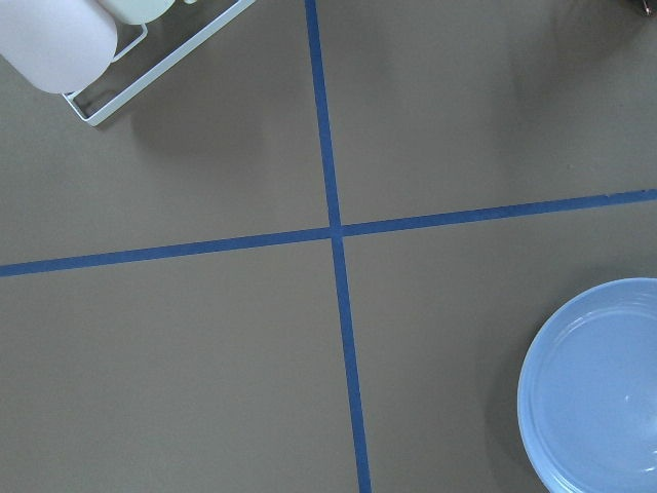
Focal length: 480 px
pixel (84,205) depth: 33 centimeters
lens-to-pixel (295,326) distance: 35 centimeters
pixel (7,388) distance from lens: 33 centimeters
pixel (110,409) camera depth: 33 centimeters
